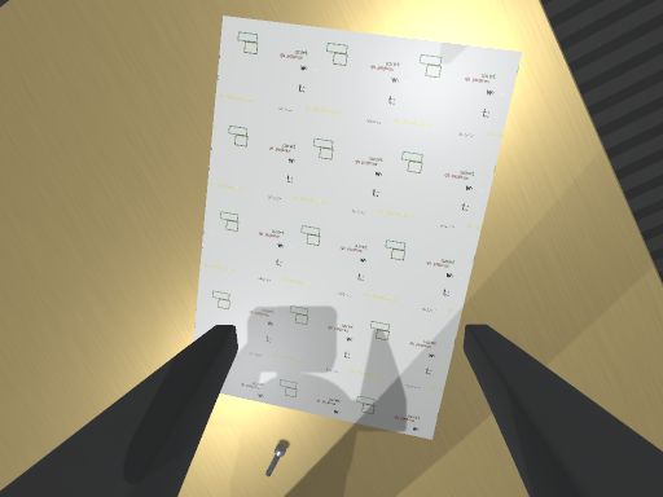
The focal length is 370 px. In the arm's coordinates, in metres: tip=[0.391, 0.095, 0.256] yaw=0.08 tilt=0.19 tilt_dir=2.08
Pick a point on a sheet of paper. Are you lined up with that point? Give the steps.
Sheet of paper: at (347, 214)
Spot straight below the gripper: (365, 247)
Error right in the image ≈ -0.013 m
Error up in the image ≈ 0.025 m
Image right, in the arm's axes = (cos(yaw), sin(yaw)) = (cos(0.08), sin(0.08)) = (0.997, 0.080)
Image up, in the arm's axes = (-sin(yaw), cos(yaw)) = (-0.080, 0.997)
Move = error right × image right + error up × image up = -0.013 × (0.997, 0.080) + 0.025 × (-0.080, 0.997) = (-0.015, 0.024) m
New position = tip + move = (0.391, 0.095) + (-0.015, 0.024) = (0.376, 0.119) m
Length of the move = √((-0.015)² + 0.024²) = 0.028 m
Lined up (within 0.02 m)? 0.028 ≥ 0.02, so no
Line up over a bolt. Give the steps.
Bolt: at (279, 453)
Spot straight below the gripper: (365, 247)
Error right in the image ≈ -0.072 m
Error up in the image ≈ -0.175 m
Image right, in the arm's axes = (cos(yaw), sin(yaw)) = (cos(0.08), sin(0.08)) = (0.997, 0.080)
Image up, in the arm's axes = (-sin(yaw), cos(yaw)) = (-0.080, 0.997)
Move = error right × image right + error up × image up = -0.072 × (0.997, 0.080) + (-0.175) × (-0.080, 0.997) = (-0.058, -0.180) m
New position = tip + move = (0.391, 0.095) + (-0.058, -0.180) = (0.333, -0.085) m
Length of the move = √((-0.058)² + (-0.180)²) = 0.189 m
Already lined up (within 0.02 m)? 0.189 ≥ 0.02, so no
